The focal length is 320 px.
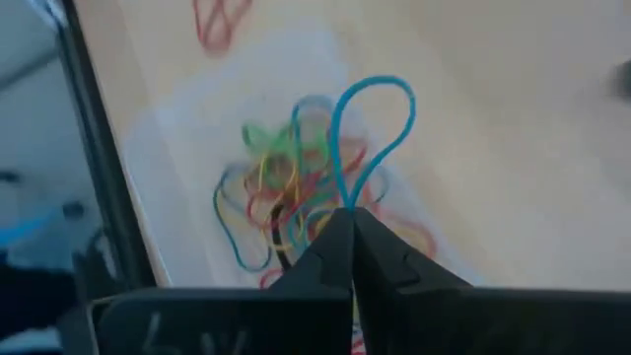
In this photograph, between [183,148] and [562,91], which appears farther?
[183,148]

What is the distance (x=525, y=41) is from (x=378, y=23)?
0.11m

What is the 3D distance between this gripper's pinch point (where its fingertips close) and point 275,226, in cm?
11.8

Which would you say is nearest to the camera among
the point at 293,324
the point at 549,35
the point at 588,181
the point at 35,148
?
the point at 293,324

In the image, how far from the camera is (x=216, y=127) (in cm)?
27.1

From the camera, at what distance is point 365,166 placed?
240mm

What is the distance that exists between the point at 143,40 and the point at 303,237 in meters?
0.25

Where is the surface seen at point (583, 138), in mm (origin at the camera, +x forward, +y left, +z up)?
(217, -184, 26)

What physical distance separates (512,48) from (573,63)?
42 millimetres

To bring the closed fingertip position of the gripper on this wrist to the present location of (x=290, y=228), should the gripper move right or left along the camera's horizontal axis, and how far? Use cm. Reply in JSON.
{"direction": "left", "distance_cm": 2.7}

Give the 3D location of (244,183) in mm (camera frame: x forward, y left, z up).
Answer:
(243, 53, -5)

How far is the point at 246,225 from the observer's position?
24.7 centimetres

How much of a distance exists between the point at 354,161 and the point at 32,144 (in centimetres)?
31.2

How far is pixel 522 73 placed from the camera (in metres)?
0.23

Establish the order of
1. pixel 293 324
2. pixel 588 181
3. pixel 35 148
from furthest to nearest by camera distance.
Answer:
pixel 35 148, pixel 588 181, pixel 293 324

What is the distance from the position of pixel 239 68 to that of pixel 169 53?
7.4 centimetres

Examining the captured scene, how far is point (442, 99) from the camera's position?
0.24 metres

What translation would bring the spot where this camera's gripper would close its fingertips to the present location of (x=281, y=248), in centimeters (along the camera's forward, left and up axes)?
(10.8, 3.3, -3.0)

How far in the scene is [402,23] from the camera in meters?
0.26

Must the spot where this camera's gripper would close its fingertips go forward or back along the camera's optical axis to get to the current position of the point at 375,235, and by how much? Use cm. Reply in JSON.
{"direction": "back", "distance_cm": 2.5}

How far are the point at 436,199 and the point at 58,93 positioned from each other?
1.164 feet

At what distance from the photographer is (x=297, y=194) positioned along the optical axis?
221 mm

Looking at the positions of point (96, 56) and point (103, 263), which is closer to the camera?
point (103, 263)

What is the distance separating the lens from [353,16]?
0.882ft

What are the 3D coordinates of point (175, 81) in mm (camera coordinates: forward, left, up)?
(288, 126, 86)

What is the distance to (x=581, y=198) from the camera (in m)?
0.21

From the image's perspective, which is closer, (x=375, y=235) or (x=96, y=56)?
(x=375, y=235)
